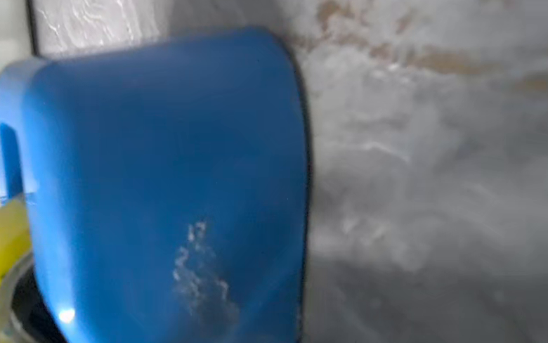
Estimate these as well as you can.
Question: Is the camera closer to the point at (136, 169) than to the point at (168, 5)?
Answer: yes

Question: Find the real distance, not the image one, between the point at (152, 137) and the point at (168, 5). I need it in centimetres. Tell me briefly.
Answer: Looks like 6.0cm.

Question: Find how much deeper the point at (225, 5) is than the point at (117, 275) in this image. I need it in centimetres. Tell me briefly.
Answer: It's 3.0cm farther away.

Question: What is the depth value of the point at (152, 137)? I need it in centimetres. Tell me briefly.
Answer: About 7.2cm.

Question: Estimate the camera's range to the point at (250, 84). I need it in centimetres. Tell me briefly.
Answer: Looks like 8.2cm.

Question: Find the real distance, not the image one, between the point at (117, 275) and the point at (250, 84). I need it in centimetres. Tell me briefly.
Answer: My estimate is 3.7cm.

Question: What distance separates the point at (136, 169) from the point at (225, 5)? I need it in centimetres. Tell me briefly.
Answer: They're about 4.6cm apart.

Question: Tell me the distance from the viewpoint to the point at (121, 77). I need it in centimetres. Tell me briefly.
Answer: Depth: 7.2cm.

